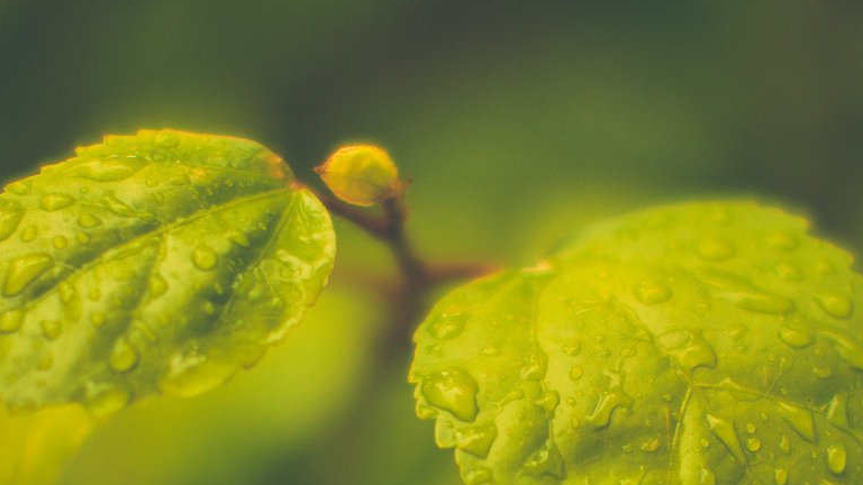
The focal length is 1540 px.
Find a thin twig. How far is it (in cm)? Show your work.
Location: (402, 259)
Edge pixels: (323, 182), (428, 299)
Size in pixels = √((428 − 323)² + (299 − 182)²) = 157 px
Actual size ≈ 1.1 cm
Depth = focal length × actual size / size in pixels = 1540 × 1.1 / 157 = 10.8 cm
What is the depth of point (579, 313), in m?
0.087
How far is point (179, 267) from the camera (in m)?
0.084
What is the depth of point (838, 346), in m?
0.084
